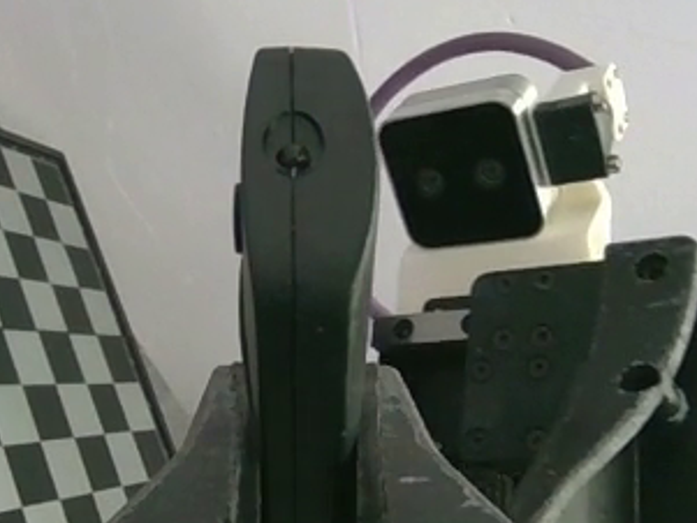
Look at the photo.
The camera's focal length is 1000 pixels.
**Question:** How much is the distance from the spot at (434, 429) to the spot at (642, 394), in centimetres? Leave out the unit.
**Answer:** 7.7

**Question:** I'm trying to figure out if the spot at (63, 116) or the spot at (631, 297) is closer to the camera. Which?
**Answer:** spot at (631, 297)

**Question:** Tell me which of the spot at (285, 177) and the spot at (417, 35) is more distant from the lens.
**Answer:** spot at (417, 35)

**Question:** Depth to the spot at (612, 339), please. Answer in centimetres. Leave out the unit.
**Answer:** 21.8

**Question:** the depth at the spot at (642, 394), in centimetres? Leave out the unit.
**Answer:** 20.1

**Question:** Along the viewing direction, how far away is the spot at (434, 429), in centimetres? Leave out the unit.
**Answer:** 26.7

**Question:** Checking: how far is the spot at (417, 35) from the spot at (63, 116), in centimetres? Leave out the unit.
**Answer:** 28.1

